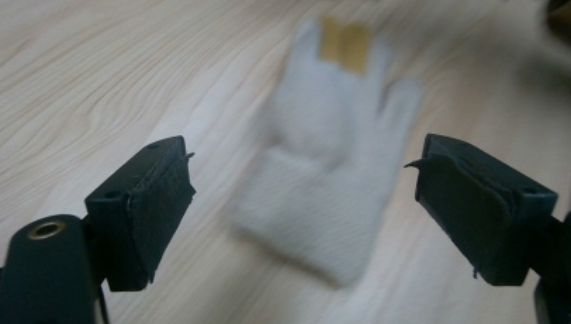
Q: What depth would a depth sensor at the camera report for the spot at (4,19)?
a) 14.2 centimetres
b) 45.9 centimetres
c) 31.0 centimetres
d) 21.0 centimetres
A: d
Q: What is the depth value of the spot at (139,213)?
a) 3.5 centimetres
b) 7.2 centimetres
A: b
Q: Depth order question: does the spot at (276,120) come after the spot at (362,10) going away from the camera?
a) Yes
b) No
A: b
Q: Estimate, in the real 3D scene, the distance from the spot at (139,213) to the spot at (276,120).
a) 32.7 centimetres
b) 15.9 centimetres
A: b
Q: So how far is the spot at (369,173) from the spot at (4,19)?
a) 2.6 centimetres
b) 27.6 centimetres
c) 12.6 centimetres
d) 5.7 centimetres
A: b
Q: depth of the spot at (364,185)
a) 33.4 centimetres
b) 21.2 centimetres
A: b
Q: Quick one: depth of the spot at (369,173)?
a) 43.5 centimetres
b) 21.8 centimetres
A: b
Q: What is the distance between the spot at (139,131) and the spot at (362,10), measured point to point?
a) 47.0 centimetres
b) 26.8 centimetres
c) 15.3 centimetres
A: b
